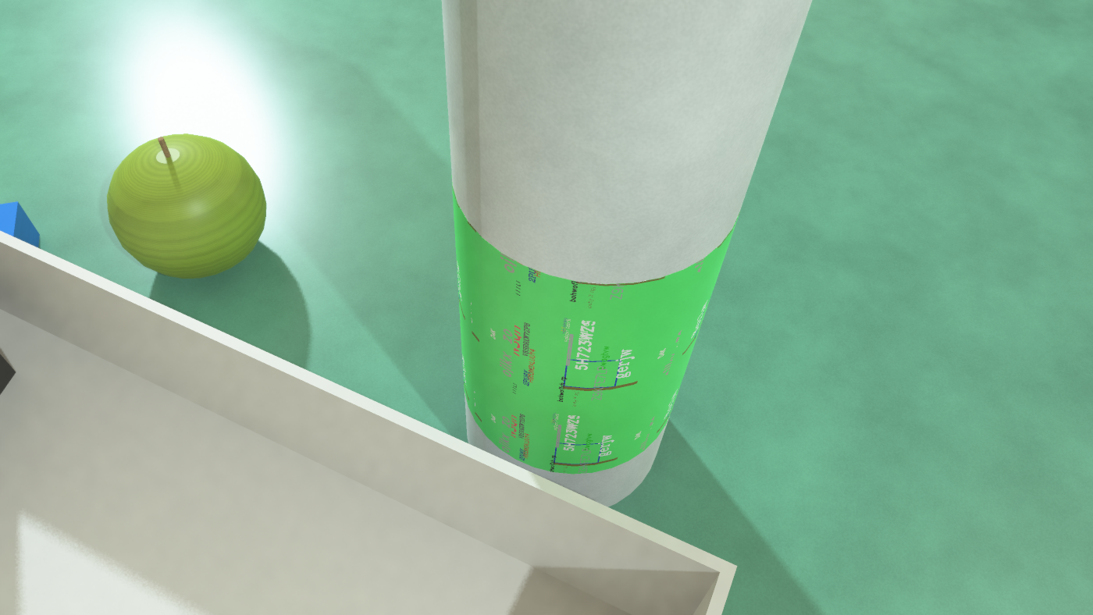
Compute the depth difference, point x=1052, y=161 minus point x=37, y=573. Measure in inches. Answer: About 7.3 in
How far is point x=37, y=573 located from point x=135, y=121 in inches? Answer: About 10.8 in
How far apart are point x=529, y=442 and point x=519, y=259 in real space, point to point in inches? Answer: About 3.9 in
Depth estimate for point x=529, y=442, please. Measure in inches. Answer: About 11.5 in
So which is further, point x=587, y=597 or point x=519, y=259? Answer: Point x=587, y=597
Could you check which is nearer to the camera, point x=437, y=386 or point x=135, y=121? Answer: Point x=437, y=386
